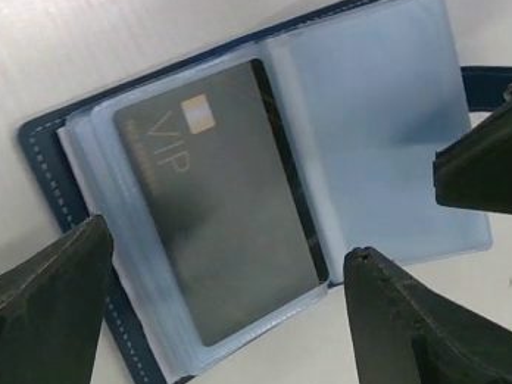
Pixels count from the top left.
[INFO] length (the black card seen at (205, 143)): 8 centimetres
